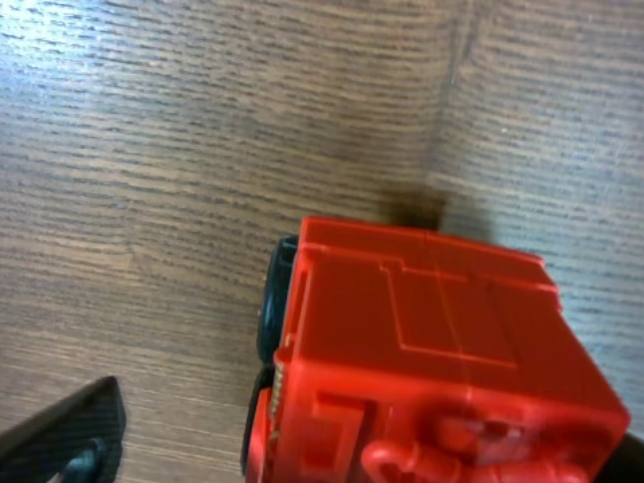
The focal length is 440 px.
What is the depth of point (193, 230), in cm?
12.1
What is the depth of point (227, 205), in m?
0.12
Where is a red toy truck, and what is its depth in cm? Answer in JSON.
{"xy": [424, 362], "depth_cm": 5.7}
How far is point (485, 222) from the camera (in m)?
0.12
